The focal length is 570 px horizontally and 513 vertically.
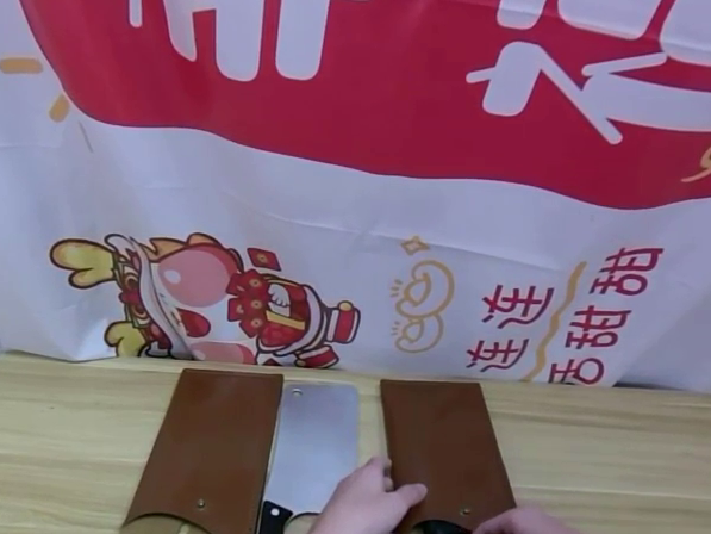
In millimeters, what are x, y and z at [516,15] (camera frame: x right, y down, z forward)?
(115, -199, 436)

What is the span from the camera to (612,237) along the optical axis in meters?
0.55

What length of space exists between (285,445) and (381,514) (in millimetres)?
185

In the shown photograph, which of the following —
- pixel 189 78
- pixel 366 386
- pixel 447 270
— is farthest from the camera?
pixel 366 386

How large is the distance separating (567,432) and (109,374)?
53.1 centimetres

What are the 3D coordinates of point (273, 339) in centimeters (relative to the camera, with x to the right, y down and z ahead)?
(-9.9, 9.7, 68.3)

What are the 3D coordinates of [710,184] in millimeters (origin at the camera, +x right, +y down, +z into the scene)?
(315, -79, 525)

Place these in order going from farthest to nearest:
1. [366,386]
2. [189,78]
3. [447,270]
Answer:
[366,386] → [447,270] → [189,78]

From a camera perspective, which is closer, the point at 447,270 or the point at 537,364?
the point at 447,270

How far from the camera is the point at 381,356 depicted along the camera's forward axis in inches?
26.02

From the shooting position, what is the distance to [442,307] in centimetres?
60.9

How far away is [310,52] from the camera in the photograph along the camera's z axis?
0.45m

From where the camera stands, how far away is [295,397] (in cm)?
64.3

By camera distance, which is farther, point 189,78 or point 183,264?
point 183,264

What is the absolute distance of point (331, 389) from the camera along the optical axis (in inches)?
25.76

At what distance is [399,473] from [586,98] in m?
0.42

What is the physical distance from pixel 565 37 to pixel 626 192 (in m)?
0.16

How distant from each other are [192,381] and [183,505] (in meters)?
0.23

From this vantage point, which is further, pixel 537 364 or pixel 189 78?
pixel 537 364

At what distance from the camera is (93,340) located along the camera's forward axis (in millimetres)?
676

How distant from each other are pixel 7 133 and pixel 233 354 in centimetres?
33.8

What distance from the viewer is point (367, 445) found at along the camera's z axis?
59.1 centimetres

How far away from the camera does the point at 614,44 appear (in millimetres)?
440
